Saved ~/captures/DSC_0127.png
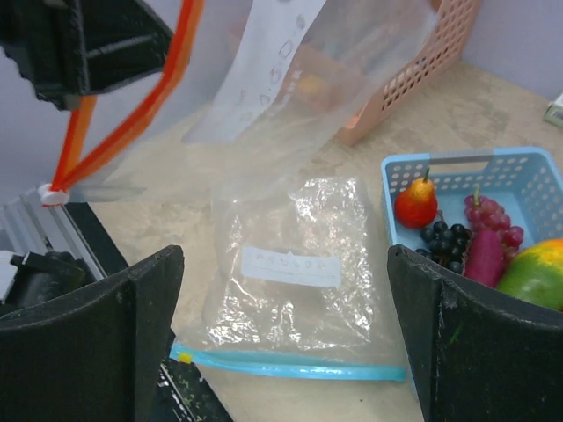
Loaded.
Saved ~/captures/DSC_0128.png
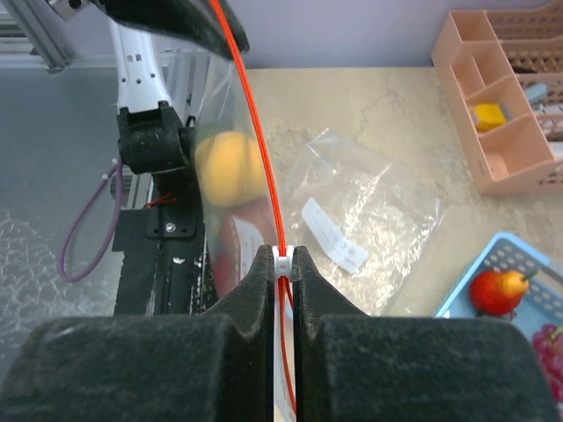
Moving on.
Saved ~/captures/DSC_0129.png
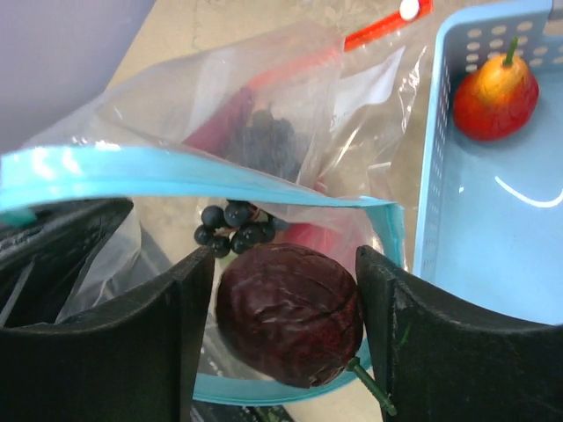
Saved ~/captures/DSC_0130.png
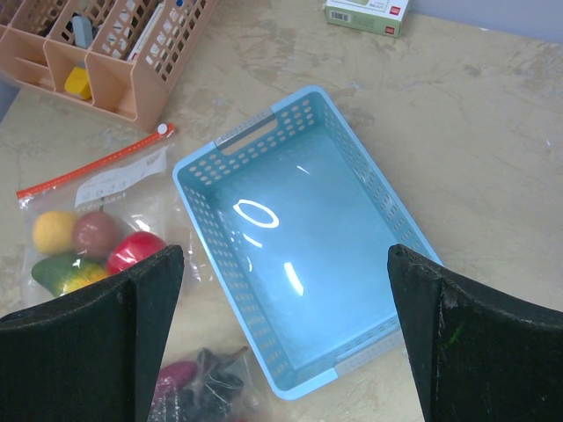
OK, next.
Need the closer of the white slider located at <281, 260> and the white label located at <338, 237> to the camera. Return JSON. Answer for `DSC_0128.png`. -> {"value": "white slider"}
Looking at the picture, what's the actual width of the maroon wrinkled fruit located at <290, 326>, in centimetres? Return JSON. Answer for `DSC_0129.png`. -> {"value_cm": 5.7}
